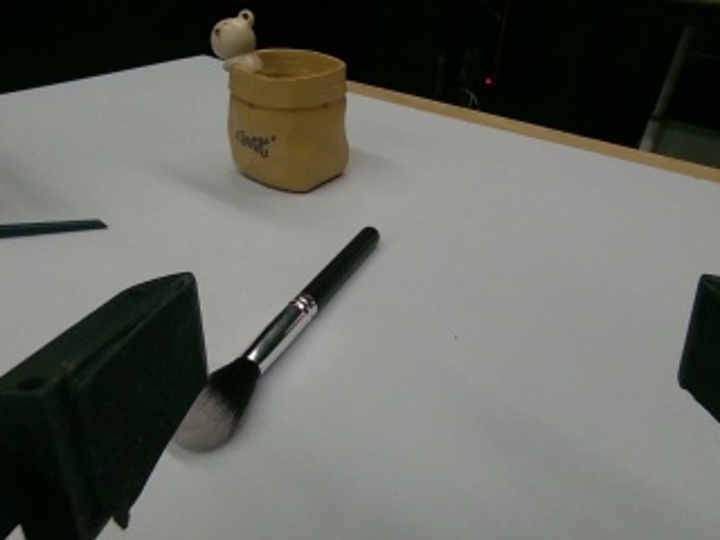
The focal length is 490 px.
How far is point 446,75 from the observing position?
1.777 meters

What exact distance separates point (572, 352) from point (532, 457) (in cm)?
6.2

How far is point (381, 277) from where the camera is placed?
0.259 m

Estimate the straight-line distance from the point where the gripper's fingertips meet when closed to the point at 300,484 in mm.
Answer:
92

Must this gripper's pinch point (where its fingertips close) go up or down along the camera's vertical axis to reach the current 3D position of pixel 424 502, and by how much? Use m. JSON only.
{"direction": "down", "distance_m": 0.070}

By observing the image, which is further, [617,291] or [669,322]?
[617,291]

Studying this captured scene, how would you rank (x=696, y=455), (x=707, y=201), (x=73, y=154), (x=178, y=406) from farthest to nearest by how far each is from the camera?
(x=73, y=154) > (x=707, y=201) > (x=696, y=455) > (x=178, y=406)

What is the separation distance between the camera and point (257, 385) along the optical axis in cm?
20.0

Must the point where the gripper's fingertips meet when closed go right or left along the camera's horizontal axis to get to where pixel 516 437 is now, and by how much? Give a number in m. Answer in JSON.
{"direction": "right", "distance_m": 0.040}

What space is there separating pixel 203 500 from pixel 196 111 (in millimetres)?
399

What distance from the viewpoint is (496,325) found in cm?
22.7

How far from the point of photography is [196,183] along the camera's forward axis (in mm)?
350

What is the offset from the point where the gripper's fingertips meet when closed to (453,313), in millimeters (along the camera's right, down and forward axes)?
(28, 15, 123)

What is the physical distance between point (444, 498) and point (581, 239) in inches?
7.61

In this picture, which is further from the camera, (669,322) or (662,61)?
(662,61)

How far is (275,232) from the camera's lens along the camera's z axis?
11.66 inches

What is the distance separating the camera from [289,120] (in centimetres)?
30.9

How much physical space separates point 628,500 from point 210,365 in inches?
6.44

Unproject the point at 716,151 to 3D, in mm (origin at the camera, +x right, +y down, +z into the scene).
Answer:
(1076, -357, 1388)

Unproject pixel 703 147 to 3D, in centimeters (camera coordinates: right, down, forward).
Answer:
(104.7, -37.5, 140.7)

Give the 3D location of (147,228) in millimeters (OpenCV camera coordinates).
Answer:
(-126, -25, 301)

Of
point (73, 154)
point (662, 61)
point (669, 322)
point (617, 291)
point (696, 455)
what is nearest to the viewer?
point (696, 455)

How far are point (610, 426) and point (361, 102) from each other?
1.335ft

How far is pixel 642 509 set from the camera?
0.501ft

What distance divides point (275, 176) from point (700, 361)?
28.7 centimetres

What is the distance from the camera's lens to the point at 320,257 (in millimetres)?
275
